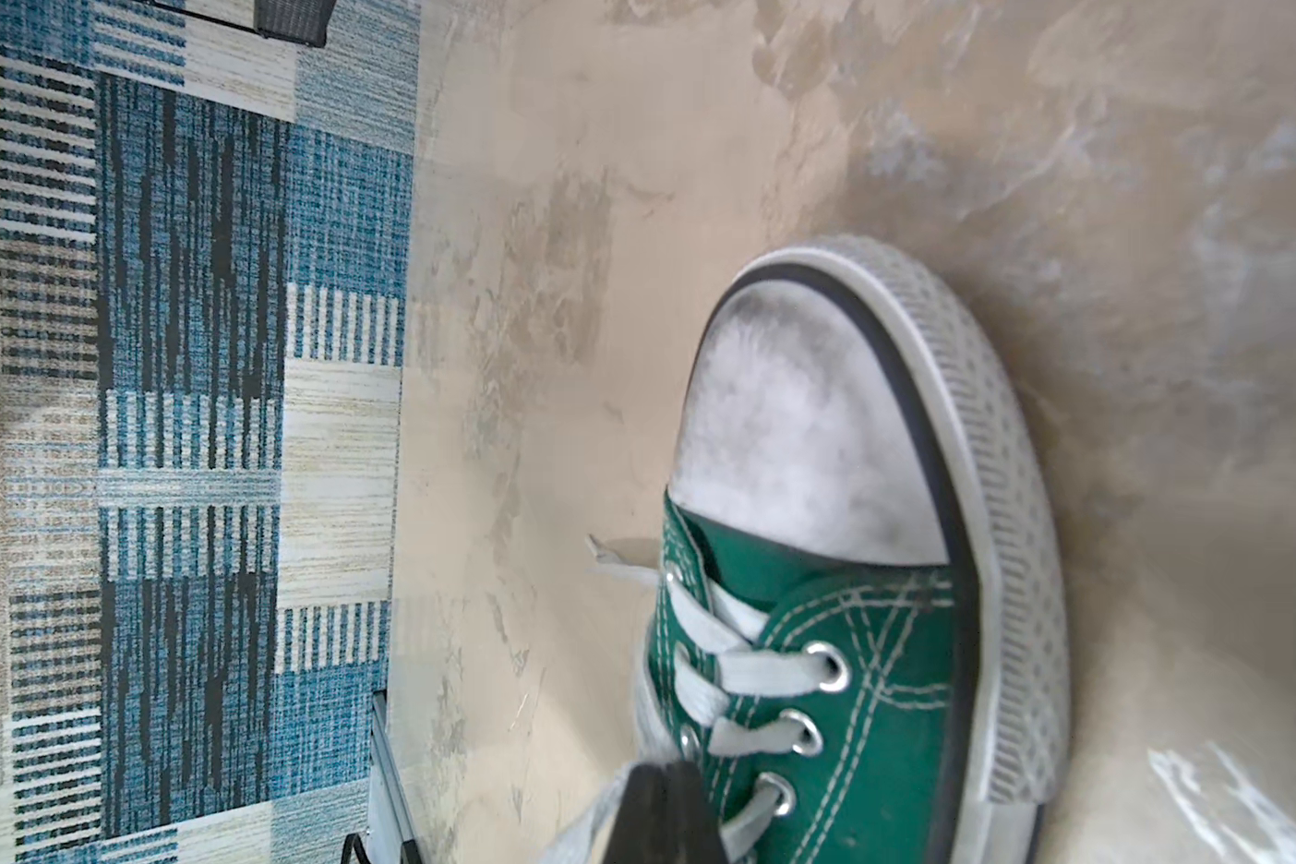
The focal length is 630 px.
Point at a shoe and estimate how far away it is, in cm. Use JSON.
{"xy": [854, 678], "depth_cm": 11.3}
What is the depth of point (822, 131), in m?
0.16
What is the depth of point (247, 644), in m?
0.66
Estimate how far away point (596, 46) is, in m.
0.28
